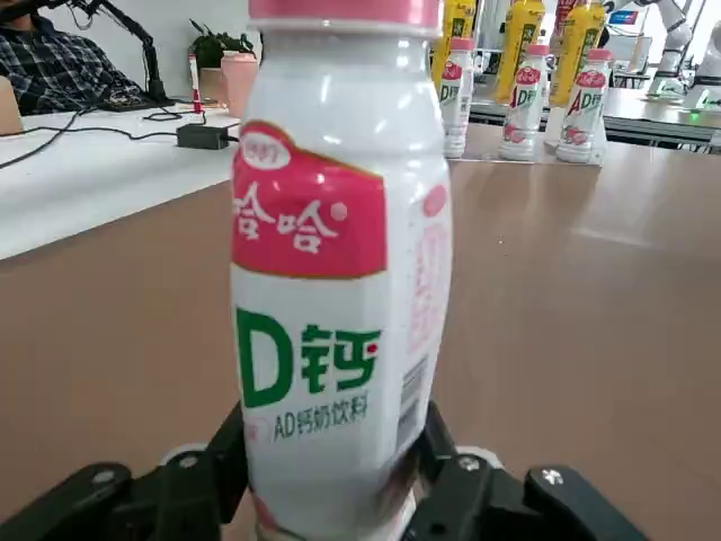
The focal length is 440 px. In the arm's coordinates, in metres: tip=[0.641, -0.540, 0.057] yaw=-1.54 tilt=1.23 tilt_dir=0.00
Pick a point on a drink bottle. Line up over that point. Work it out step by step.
Drink bottle: at (339, 283)
Spot straight below the gripper: (335, 520)
Gap right in the picture ≈ 0.001 m
Gap up in the picture ≈ -0.044 m, after correcting for the viewing angle (in raw pixels, the point is above the landing spot)
Picture right, in the arm's axes = (cos(yaw), sin(yaw)) = (cos(-1.54), sin(-1.54)) = (0.031, -1.000)
Picture up, in the arm's axes = (-sin(yaw), cos(yaw)) = (1.000, 0.031)
Move = gap right * picture right + gap up * picture up = 0.001 * (0.031, -1.000) + (-0.044) * (1.000, 0.031) = (-0.044, -0.002) m
New position = tip + move = (0.641, -0.540) + (-0.044, -0.002) = (0.597, -0.542) m
Length of the move = sqrt((-0.044)^2 + (-0.002)^2) = 0.044 m
Lined up to begin with (within 0.02 m)? 0.044 >= 0.02, so no
